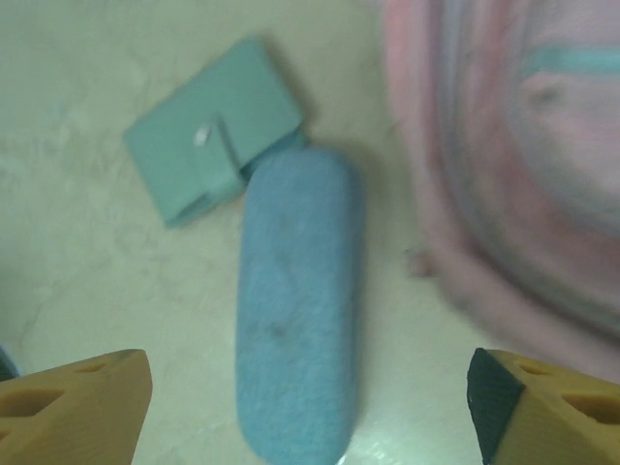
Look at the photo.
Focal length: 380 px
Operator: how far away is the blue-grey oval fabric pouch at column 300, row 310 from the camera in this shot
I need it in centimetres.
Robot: 18 centimetres
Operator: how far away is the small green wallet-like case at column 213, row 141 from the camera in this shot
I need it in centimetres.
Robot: 22 centimetres
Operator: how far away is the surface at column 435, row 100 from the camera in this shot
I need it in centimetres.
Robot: 15 centimetres
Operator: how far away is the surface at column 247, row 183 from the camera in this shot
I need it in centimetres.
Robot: 22 centimetres
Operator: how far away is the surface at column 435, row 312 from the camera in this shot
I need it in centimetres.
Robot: 19 centimetres
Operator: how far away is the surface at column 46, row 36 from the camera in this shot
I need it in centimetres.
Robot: 31 centimetres
